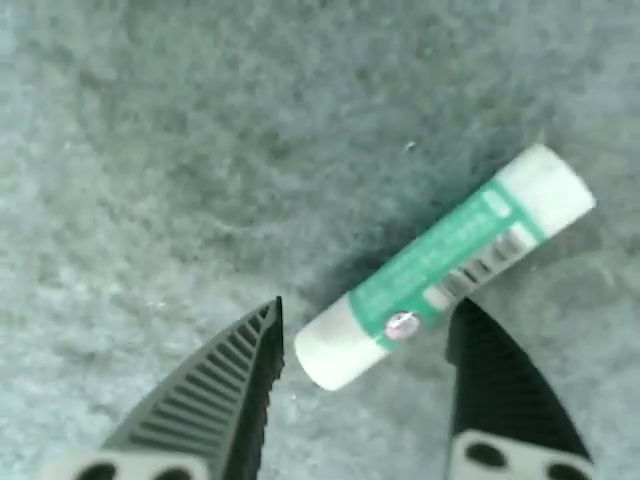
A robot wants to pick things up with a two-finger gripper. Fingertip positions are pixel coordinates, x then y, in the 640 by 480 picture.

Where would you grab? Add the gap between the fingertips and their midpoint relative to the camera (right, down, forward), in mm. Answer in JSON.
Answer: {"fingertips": [[373, 223], [459, 308]], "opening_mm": 41, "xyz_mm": [28, 8, 129]}

